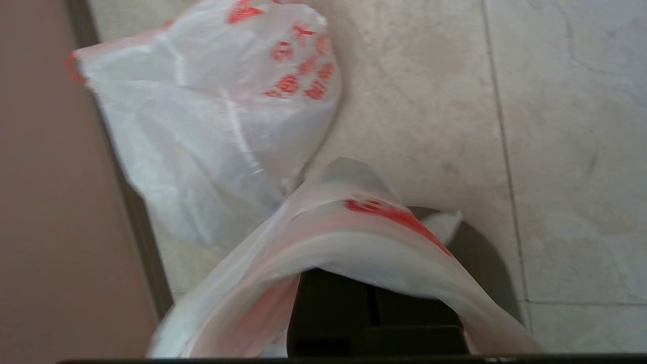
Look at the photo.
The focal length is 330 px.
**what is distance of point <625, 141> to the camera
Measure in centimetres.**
29.1 centimetres

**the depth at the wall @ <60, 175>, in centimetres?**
51.1 centimetres

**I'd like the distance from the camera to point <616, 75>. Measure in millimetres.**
288 millimetres

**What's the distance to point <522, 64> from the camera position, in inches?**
12.5 inches

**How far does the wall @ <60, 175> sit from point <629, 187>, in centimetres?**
73.5 centimetres

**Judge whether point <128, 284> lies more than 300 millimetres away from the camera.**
yes

